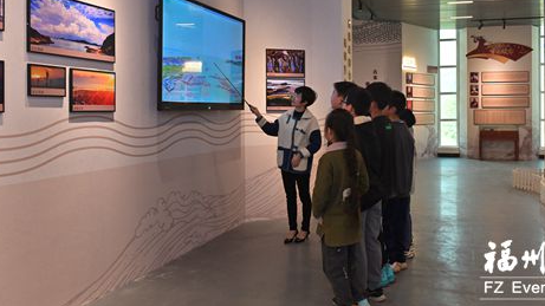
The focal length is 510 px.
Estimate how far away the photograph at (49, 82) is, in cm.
329.5
